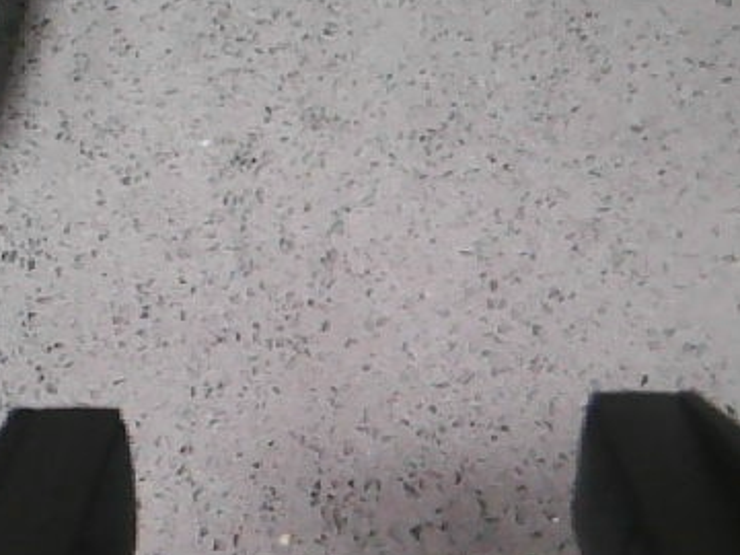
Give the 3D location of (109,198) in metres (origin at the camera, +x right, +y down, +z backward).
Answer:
(-0.068, -0.021, -0.260)

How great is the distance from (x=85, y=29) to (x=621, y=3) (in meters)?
0.153

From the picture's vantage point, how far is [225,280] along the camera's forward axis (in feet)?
0.831

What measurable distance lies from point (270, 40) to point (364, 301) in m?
0.082

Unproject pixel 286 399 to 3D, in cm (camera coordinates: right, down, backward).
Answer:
(-2.0, 2.9, -24.3)

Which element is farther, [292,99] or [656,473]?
[292,99]

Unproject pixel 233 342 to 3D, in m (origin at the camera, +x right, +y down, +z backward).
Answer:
(-0.033, 0.016, -0.248)

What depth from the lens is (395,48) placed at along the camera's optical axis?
0.281 metres

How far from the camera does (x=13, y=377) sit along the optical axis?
0.794 ft

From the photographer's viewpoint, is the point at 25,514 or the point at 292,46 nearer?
the point at 25,514

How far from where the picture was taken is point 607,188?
10.54 inches

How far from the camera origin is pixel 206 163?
26.5cm

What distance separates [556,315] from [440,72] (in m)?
0.075

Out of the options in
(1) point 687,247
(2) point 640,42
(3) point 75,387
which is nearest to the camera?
(3) point 75,387

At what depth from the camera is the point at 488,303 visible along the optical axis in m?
0.254

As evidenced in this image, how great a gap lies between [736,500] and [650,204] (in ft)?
0.601

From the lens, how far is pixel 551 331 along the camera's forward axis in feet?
0.828

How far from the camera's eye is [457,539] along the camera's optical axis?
0.233m

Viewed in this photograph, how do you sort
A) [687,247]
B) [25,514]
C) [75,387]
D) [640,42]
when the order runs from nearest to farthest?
[25,514] < [75,387] < [687,247] < [640,42]

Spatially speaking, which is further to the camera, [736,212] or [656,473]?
[736,212]

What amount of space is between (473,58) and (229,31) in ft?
0.227

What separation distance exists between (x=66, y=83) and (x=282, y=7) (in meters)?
0.064

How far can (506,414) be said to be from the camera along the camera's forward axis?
24.4cm
